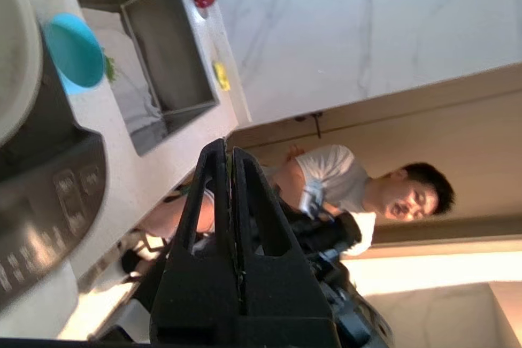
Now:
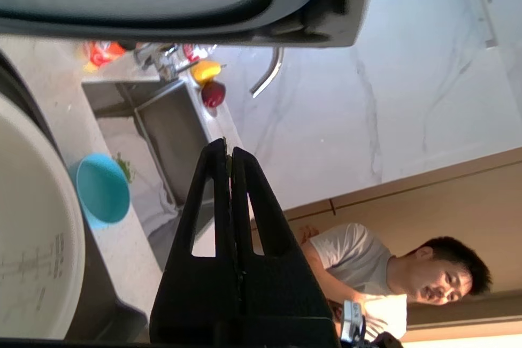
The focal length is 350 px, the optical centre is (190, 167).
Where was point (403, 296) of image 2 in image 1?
[373, 214]
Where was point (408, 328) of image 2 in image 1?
[373, 246]
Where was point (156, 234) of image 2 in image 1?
[138, 134]
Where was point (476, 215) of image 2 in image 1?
[456, 144]
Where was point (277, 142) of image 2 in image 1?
[267, 51]
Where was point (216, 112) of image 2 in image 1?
[207, 13]
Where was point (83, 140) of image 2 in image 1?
[58, 8]
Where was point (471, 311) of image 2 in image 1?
[434, 233]
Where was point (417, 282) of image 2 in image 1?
[387, 199]
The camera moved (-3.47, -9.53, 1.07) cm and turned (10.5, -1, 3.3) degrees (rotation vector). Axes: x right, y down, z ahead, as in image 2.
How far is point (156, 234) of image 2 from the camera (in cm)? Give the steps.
In image 1: (138, 134)
Lens distortion: small
With the camera's turn undone = (138, 134) rotated by (-10.5, 1, -3.3) degrees = (144, 201)
Disparity in y = 201 - 234 = -33 px
Pixels from centre = 201 - 167 = 34 px
Depth = (focal length * move down - pixels from centre * move ahead) / disparity = (350 * (-9.53) - 34 * 1.07) / (-33) = (-3335.5 - 36.38) / (-33) = -3371.88 / (-33) = 102.2 cm
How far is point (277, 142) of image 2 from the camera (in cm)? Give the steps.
In image 1: (267, 51)
Lens distortion: small
With the camera's turn undone = (267, 51) rotated by (-10.5, 1, -3.3) degrees = (265, 114)
Disparity in y = 114 - 142 = -28 px
Pixels from centre = 114 - 167 = -53 px
Depth = (focal length * move down - pixels from centre * move ahead) / disparity = (350 * (-9.53) - (-53) * 1.07) / (-28) = (-3335.5 - (-56.71)) / (-28) = -3278.79 / (-28) = 117.1 cm
